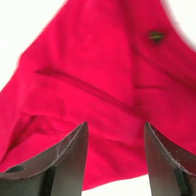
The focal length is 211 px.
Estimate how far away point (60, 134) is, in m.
0.287
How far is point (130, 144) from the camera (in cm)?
22.5
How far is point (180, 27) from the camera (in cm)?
19.3
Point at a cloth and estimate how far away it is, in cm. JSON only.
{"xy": [108, 88], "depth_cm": 23.7}
